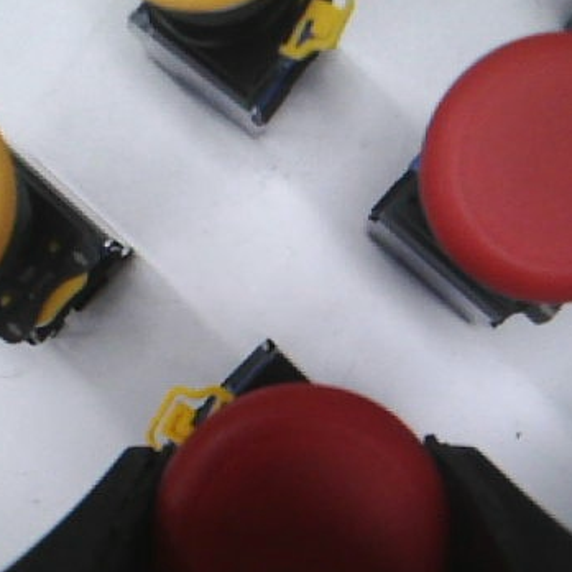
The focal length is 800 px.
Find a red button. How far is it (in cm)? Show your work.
Pixel: (558, 158)
Edges: (556, 33), (556, 301)
Size in pixels = 301 − 33 = 268 px
Physical size ≈ 3.8 cm
Distance = focal length × physical size ÷ size in pixels = 800 × 3.8 ÷ 268 = 11.3 cm
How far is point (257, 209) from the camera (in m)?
0.190
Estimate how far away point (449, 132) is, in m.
0.115
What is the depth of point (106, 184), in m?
0.191
